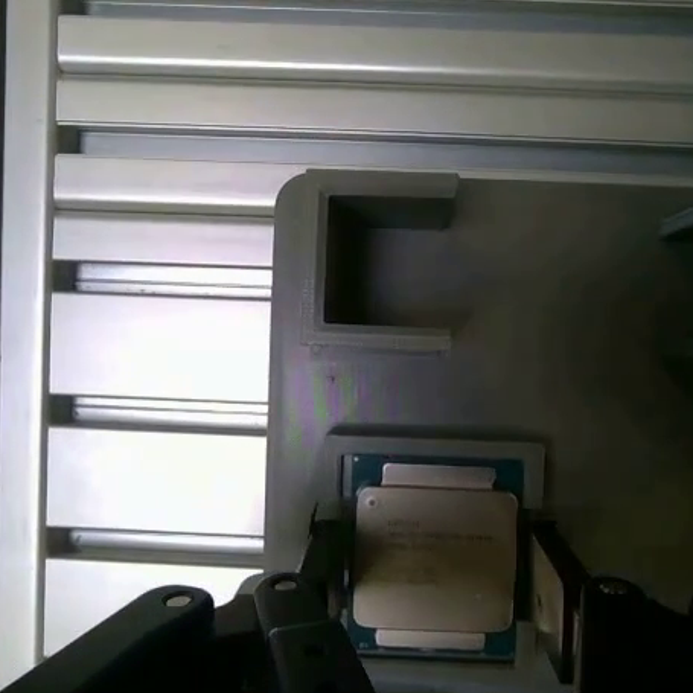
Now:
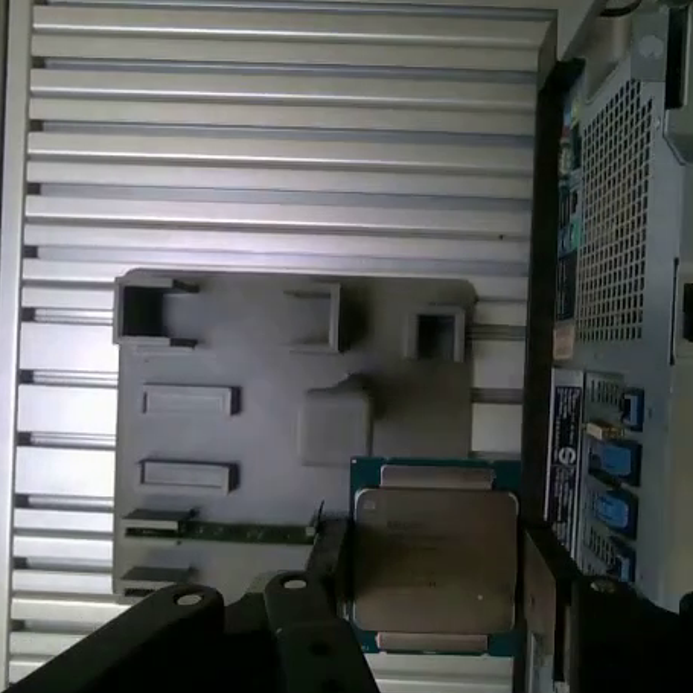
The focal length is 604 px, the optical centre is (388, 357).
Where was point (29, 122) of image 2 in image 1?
out of view
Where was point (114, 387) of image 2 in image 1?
[253, 434]
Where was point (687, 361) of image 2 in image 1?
out of view
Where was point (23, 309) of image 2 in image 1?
[55, 268]
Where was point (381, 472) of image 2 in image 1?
moved
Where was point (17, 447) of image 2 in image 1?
[44, 559]
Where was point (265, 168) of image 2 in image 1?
out of view
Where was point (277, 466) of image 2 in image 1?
hidden
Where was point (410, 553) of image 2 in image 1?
moved
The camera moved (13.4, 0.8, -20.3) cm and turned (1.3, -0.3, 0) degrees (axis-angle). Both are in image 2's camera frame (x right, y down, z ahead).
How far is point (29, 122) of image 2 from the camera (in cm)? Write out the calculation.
Match in image 1: out of view, so can't triangulate
Estimated depth ≈ 37.9 cm
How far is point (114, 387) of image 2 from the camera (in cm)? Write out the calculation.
Match in image 1: (253, 434)
Lens distortion: small
Corrected for the turn = (253, 434) rotated by (-1.3, 0.3, 0) degrees = (256, 448)
Parallax in x = 256 - 114 = 142 px
Pixels from centre = 256 - 388 = -132 px
Depth = (focal length · move right - pixels from centre · move ahead) / parallax = (604 · 13.4 - (-132) · (-20.3)) / 142 = (8093.6 - 2679.6) / 142 = 5414 / 142 = 38.1 cm
